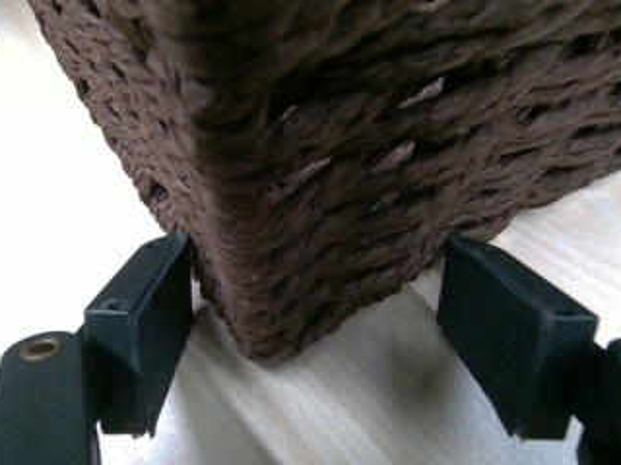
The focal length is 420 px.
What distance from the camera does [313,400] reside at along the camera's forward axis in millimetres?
96

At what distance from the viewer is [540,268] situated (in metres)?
0.117

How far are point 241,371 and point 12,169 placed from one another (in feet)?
0.306

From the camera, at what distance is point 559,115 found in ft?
0.227

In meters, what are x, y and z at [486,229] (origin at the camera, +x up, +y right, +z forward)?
(0.001, 0.040, 0.099)

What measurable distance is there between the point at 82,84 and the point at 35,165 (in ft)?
0.107

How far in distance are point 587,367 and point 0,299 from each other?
0.408 ft

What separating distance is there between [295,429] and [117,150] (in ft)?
0.297

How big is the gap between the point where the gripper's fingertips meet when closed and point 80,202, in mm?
67

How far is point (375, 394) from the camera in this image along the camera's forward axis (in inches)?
3.87

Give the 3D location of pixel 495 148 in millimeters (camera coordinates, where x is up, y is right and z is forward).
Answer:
(14, 30, 72)

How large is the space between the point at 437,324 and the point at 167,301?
6.6cm

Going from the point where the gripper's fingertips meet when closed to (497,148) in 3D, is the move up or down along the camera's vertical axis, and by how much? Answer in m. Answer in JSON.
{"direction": "up", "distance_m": 0.020}

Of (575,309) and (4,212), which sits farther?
(4,212)

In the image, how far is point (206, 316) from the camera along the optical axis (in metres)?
0.091

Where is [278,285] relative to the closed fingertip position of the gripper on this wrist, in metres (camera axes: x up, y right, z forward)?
(-0.002, -0.004, -0.048)

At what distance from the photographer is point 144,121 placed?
0.065m

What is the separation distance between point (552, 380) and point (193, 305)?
0.221 ft

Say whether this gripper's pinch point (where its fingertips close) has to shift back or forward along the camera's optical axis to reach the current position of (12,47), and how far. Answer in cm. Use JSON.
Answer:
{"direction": "forward", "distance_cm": 3.5}

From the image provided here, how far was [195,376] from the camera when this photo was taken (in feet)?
0.312

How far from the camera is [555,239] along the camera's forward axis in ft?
0.402

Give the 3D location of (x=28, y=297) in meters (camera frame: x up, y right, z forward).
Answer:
(-0.017, -0.072, 0.101)

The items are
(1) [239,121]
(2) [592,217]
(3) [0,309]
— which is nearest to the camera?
(1) [239,121]

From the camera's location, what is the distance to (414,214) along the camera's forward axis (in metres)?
0.070

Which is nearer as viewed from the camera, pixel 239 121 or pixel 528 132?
pixel 239 121

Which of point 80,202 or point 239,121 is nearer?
point 239,121

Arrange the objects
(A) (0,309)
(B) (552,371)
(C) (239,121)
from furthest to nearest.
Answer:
1. (A) (0,309)
2. (B) (552,371)
3. (C) (239,121)
